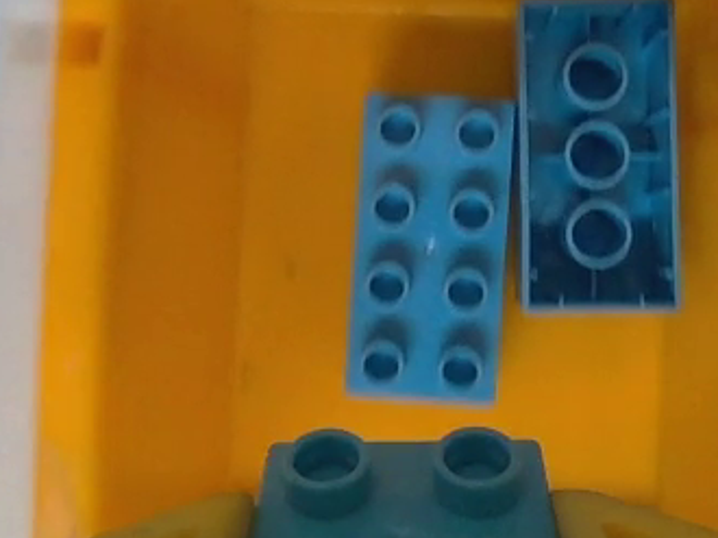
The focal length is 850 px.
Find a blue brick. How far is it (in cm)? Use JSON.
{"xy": [601, 229], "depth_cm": 17.4}
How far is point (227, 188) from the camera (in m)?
0.184
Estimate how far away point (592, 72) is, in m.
0.176
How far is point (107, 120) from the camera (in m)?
0.125
